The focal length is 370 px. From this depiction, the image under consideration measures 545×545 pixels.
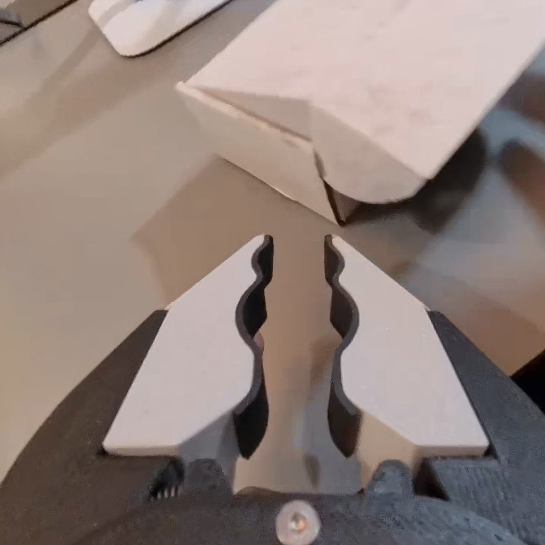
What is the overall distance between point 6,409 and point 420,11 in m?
0.270

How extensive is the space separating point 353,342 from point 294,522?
0.040 meters

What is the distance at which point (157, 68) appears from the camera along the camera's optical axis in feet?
1.076

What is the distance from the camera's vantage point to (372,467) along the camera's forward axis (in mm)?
73

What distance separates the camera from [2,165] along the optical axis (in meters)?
0.328

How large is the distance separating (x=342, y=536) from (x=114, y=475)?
0.123 feet

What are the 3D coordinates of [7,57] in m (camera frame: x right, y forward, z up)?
(-0.290, 0.437, 0.238)

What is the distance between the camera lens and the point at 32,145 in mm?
328

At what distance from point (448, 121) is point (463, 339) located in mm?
76

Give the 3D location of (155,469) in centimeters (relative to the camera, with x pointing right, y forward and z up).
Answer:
(-1.9, 6.2, -3.2)

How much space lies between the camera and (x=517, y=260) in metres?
0.155

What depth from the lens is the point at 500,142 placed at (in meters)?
0.185

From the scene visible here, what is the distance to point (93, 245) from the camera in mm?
247

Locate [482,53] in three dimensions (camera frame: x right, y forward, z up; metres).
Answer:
(0.074, 0.123, 0.077)

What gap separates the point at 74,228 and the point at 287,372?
183mm

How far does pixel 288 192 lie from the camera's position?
20.6 cm

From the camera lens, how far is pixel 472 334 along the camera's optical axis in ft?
0.483

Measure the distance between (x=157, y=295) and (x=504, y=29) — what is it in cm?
19.7
